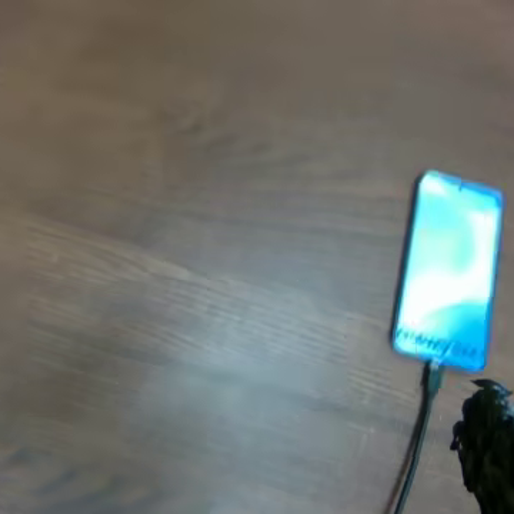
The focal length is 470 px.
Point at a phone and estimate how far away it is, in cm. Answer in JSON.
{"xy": [443, 313], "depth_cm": 36.7}
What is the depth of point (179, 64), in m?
0.412
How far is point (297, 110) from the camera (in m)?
0.412
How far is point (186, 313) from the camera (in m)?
0.355
